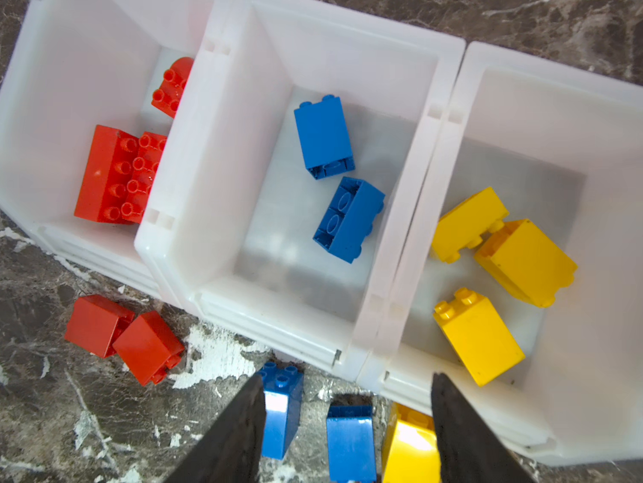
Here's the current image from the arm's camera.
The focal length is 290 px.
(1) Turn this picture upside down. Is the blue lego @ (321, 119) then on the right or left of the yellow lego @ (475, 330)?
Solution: right
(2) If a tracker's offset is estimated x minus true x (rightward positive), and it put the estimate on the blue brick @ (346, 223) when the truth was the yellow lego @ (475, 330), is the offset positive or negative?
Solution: negative
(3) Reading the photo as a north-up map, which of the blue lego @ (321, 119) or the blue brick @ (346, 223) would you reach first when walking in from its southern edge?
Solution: the blue brick
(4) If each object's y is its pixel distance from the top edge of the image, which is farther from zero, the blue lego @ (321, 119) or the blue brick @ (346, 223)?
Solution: the blue brick
